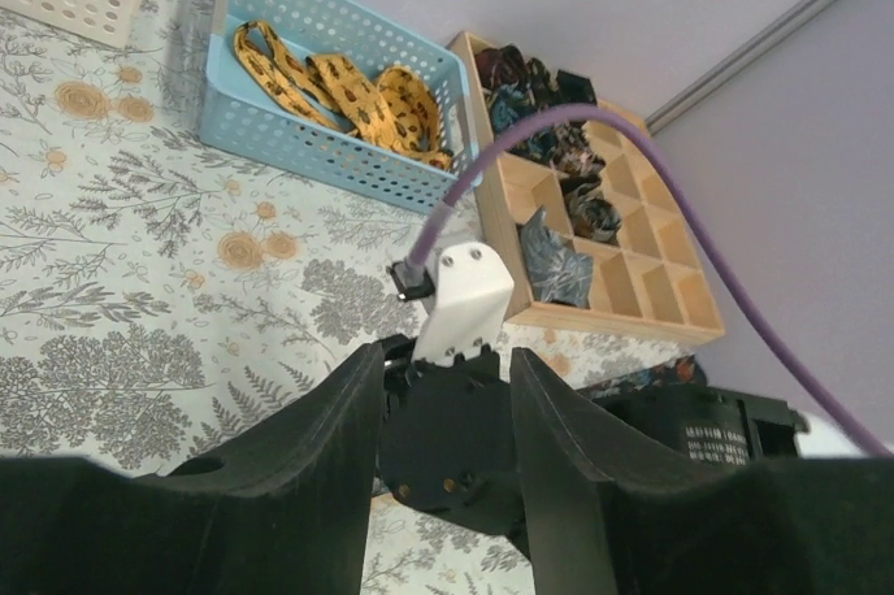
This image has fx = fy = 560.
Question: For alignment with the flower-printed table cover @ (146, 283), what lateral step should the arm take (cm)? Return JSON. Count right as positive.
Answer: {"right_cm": -24.7}

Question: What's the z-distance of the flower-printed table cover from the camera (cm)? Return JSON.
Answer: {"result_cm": 44.3}

